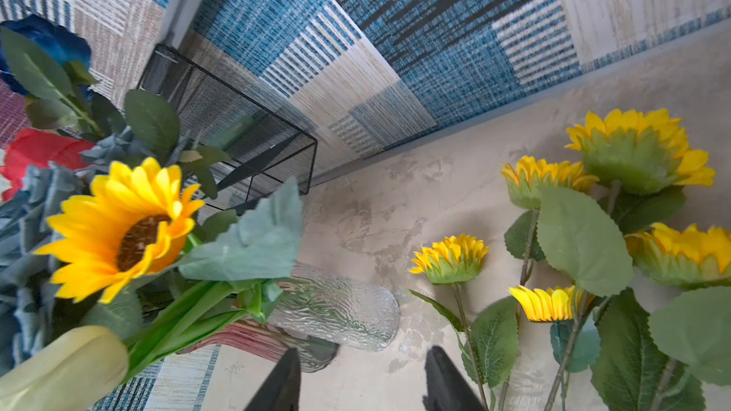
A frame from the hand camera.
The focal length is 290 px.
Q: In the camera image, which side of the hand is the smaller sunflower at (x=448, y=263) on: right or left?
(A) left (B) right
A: B
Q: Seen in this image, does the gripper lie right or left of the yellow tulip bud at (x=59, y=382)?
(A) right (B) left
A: A
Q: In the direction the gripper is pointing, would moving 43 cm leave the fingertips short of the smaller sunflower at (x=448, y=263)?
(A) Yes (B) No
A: B
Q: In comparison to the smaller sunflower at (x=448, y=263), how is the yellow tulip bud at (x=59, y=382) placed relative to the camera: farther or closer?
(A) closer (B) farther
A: A
